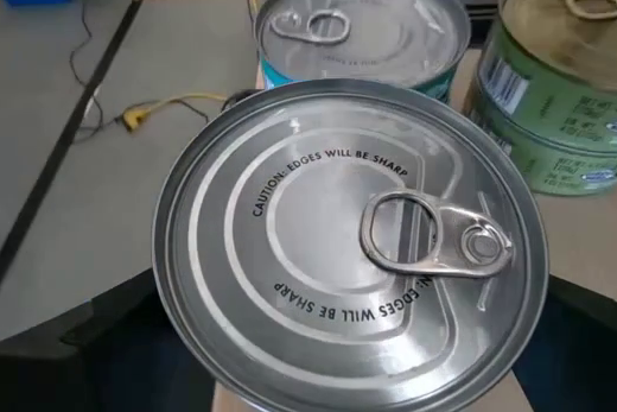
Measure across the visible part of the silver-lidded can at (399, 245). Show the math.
True size ~ 8.4 cm
Edges: (152, 245), (545, 245)
Size in pixels = 545 - 152 = 393 px
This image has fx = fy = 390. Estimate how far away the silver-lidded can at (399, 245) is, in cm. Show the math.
Distance from the camera = focal length * true size / size in pixels = 390 * 8.4 / 393 = 8.3 cm
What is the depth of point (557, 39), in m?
0.138
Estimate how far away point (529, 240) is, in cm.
8.3
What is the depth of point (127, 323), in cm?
7.1
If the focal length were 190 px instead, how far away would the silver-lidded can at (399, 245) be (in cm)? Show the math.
Distance from the camera = focal length * true size / size in pixels = 190 * 8.4 / 393 = 4.1 cm
